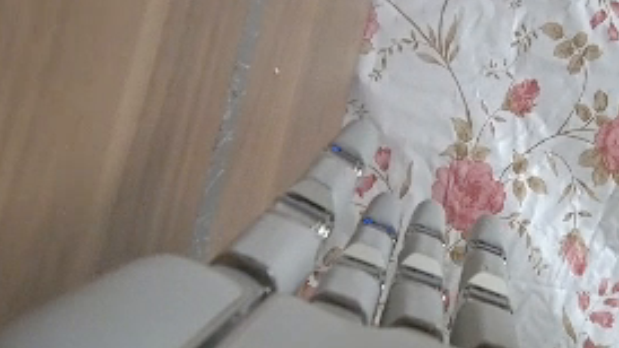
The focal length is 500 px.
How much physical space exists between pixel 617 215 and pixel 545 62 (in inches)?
6.93

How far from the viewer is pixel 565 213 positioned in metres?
0.49

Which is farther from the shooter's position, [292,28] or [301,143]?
[301,143]

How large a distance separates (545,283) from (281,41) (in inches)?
13.61

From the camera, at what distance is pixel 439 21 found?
1.757 feet

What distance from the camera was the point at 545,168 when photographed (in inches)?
19.67

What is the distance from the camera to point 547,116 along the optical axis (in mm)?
505

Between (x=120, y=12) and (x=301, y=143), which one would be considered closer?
(x=120, y=12)

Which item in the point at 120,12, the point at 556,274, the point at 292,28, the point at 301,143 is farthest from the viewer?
the point at 556,274

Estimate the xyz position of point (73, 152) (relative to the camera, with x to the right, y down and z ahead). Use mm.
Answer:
(-67, -5, 183)

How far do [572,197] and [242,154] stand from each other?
36.5cm

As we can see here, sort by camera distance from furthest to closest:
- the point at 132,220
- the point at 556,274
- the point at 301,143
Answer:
the point at 556,274 → the point at 301,143 → the point at 132,220

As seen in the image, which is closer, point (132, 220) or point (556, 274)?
point (132, 220)

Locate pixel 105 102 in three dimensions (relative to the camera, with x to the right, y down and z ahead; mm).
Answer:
(-61, -20, 192)

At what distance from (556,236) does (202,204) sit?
0.38m

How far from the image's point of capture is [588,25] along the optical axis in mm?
501

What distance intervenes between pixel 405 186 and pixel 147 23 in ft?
1.16

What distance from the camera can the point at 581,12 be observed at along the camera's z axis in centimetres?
50.4

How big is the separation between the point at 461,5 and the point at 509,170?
174 millimetres

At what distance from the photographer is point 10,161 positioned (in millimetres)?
163

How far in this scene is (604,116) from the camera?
0.49 m

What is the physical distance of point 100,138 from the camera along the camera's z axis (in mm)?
194

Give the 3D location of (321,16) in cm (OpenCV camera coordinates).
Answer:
(1.4, -10.8, 39.9)
